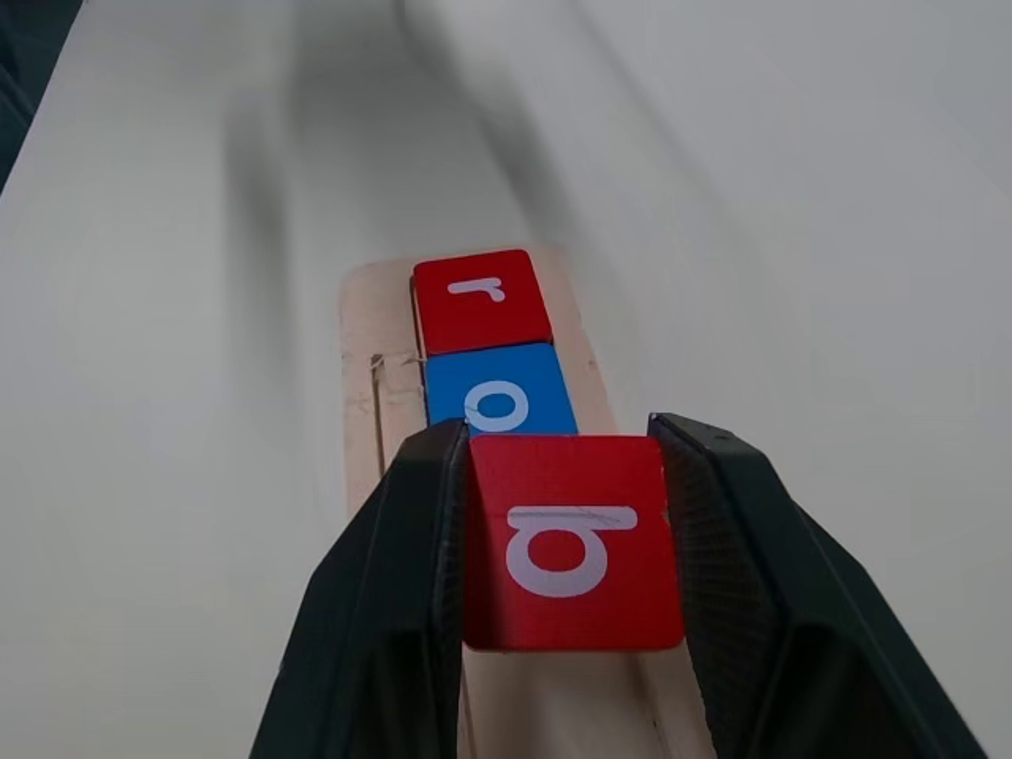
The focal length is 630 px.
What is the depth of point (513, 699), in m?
0.114
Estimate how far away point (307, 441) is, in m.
0.147
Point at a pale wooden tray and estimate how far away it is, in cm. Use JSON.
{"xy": [528, 704], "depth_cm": 11.3}
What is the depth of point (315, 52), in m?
0.239
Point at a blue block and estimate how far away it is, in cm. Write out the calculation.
Position in the image: (503, 388)
Edge pixels: (427, 390), (565, 388)
Apparent span = sqrt((565 - 427)^2 + (390 - 388)^2) = 138 px
Real span ≈ 3.1 cm
Depth = focal length * real span / apparent span = 630 * 3.1 / 138 = 14.2 cm
